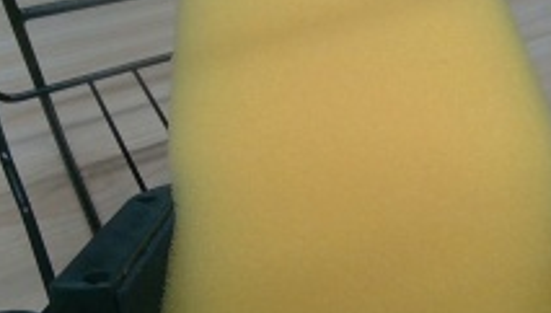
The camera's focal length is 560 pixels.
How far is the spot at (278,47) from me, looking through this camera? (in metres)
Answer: 0.113
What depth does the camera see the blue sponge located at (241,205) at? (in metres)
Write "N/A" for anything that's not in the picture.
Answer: N/A
